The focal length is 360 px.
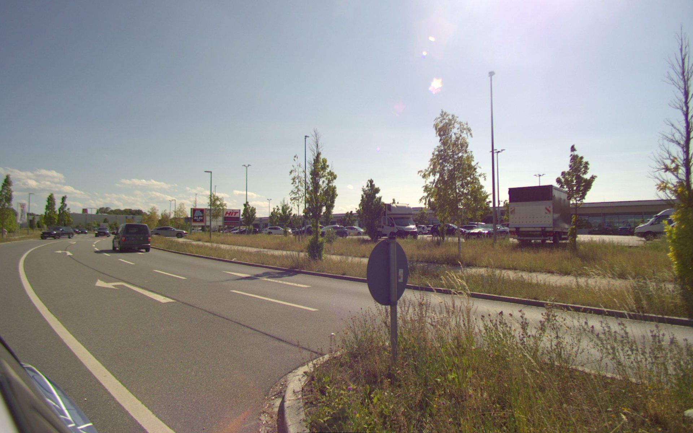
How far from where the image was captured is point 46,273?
12.0 m

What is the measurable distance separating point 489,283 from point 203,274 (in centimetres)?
902

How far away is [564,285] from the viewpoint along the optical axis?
9.71m

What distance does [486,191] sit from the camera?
54.5 ft

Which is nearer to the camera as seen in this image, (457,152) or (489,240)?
(457,152)

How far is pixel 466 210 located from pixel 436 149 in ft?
11.2

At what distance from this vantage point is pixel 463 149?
58.2 feet

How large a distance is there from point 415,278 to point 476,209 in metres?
6.62

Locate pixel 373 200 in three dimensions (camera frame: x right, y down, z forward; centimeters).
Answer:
(272, -116, 2992)

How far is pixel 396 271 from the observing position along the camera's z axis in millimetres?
12798

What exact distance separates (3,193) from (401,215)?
141ft

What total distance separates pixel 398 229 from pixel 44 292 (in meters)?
24.0

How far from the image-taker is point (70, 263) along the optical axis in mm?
15553

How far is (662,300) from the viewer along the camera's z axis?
682 centimetres

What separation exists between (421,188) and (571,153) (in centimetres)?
757

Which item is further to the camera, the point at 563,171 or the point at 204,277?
the point at 563,171

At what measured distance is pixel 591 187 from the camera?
17444 mm

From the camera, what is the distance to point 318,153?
48.5 ft

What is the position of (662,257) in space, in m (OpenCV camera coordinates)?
(13.12, 1.67, 14.71)

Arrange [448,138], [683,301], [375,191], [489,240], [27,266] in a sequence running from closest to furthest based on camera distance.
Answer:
[683,301], [27,266], [448,138], [489,240], [375,191]

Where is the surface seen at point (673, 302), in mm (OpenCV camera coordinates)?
(6360, 1618, 6896)

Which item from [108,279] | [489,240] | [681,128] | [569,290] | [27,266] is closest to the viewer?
[681,128]

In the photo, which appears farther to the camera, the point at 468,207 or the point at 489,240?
the point at 489,240
